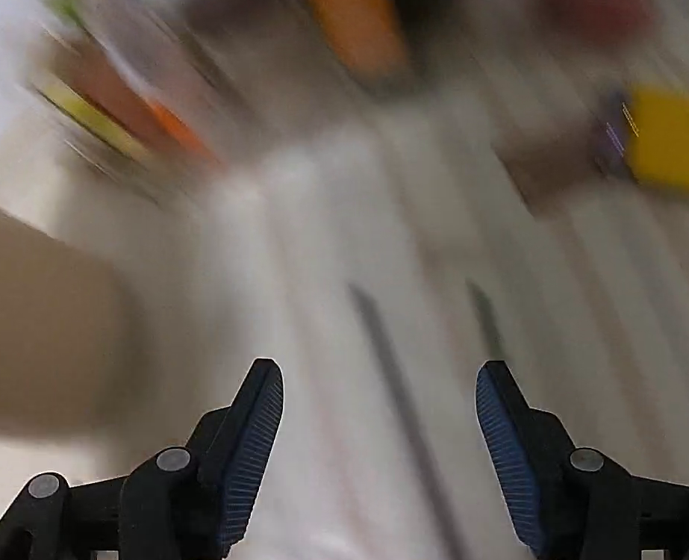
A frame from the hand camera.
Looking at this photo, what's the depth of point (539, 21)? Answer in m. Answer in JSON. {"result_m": 0.233}
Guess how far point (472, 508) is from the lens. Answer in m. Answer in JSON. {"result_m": 0.214}
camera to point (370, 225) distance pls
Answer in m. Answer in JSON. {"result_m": 0.277}
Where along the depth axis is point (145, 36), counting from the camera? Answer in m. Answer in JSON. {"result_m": 0.209}
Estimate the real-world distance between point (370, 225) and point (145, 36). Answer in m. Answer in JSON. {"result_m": 0.176}
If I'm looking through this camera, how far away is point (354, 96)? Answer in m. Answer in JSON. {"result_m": 0.270}
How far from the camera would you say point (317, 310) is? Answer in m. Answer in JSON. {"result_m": 0.273}
